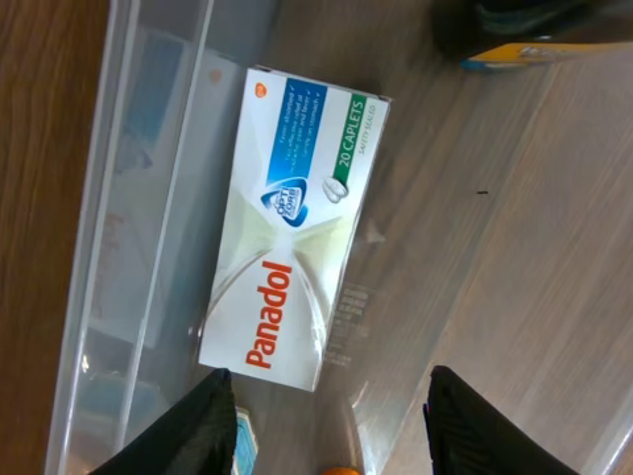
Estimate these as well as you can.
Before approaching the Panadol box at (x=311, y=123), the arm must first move 0.3 inches to the left and 1.7 inches up.
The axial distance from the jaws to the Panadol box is 3.3 inches.
